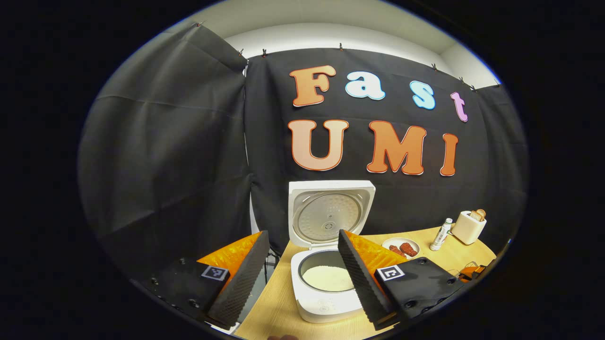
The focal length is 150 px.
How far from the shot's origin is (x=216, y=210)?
62.4 centimetres

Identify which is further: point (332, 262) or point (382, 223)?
point (382, 223)

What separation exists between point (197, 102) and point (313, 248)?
0.778 m

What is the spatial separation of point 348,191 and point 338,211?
75 millimetres

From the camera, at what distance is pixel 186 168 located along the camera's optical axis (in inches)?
17.65

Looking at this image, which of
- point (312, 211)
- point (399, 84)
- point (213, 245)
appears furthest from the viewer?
point (399, 84)

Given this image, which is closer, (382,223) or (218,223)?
(218,223)

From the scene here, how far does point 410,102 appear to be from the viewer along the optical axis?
0.633m

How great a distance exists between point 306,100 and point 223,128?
0.488 meters

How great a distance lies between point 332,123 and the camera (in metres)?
0.762

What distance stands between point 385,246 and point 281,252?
2.744 ft

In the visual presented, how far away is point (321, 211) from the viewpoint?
39.0 centimetres

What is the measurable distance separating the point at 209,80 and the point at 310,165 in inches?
30.13

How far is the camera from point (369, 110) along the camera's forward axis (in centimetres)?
70.5

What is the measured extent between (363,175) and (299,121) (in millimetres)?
494

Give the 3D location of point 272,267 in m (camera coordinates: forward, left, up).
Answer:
(1.155, 0.289, -1.040)

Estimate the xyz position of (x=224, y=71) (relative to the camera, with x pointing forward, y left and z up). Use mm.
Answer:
(596, 450, 651)

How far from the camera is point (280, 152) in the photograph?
0.920 metres

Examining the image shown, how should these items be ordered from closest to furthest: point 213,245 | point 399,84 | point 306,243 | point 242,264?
point 242,264 < point 306,243 < point 213,245 < point 399,84

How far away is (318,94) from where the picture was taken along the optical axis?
29.93 inches

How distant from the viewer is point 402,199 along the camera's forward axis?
0.731 m

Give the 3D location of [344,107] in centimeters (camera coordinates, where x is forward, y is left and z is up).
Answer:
(73.6, -23.0, 39.7)

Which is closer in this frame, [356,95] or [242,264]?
[242,264]
